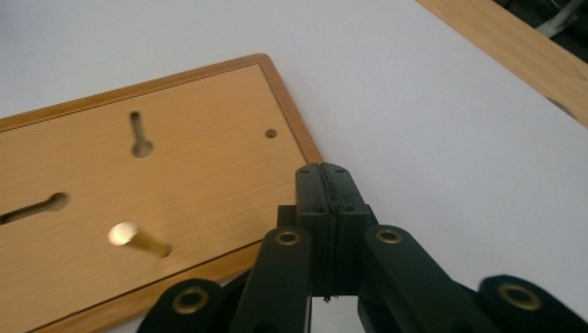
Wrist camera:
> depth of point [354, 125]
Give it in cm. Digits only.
19.6
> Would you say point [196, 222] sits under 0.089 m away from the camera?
no
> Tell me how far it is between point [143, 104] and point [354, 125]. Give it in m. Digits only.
0.133
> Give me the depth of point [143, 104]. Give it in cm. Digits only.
18.5
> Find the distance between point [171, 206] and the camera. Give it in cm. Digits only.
16.0
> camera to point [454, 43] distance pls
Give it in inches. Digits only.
9.3
